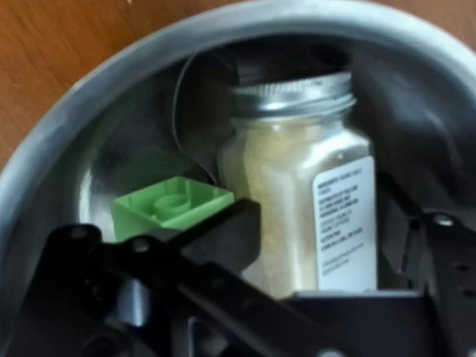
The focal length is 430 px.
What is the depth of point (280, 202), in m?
0.143
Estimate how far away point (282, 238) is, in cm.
14.6
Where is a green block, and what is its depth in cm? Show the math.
Pixel: (171, 205)
Endpoints: (113, 226), (222, 189)
Apparent size = sqrt((222 - 113)^2 + (226 - 189)^2) = 115 px
Real size ≈ 4.1 cm
Depth = focal length * real size / apparent size = 430 * 4.1 / 115 = 15.3 cm
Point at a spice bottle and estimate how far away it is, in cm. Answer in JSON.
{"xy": [294, 153], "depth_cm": 14.1}
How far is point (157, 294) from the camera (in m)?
0.094
